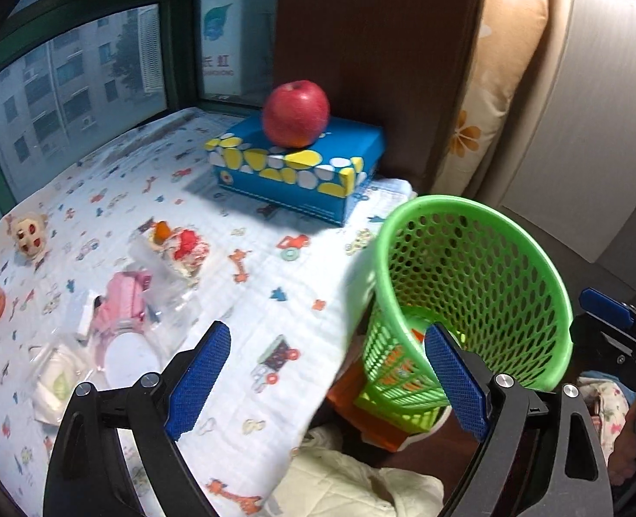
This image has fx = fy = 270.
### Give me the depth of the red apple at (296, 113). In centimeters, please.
Roughly 27.0 centimeters

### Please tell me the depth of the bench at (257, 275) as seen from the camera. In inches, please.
Roughly 11.6 inches

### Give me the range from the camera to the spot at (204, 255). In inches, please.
Roughly 11.1 inches

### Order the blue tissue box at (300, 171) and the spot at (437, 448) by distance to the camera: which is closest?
The blue tissue box at (300, 171)

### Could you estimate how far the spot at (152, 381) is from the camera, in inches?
Roughly 2.6 inches

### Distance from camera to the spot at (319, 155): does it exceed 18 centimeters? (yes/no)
Yes

